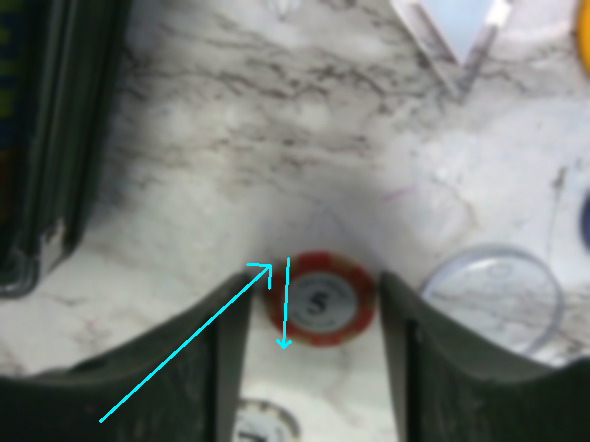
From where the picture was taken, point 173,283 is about 158 millimetres away.
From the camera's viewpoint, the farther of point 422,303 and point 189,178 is point 189,178.
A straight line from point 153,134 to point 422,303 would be 93 millimetres long.
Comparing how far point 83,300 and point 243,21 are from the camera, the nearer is point 243,21.
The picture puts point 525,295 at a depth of 143 millimetres.
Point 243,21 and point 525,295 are 126 millimetres apart.
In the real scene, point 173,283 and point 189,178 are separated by 42 millimetres, point to point.
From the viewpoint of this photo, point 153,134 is 134 millimetres away.
